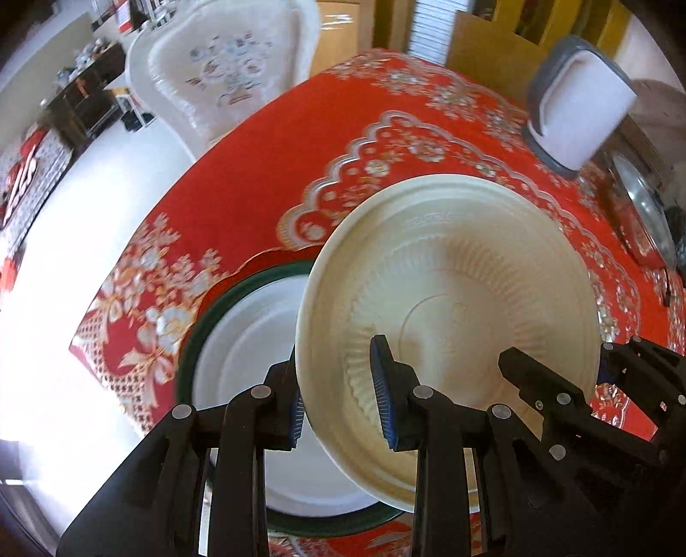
lens-to-spot at pixel <417, 87> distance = 37 centimeters.
camera range to the spot at pixel <299, 208> = 26 centimeters.
distance from camera to the spot at pixel <340, 115> = 32 centimeters.
closer to camera (the spot at pixel <332, 316> vs the spot at pixel <172, 343>) = The spot at pixel <332, 316>.
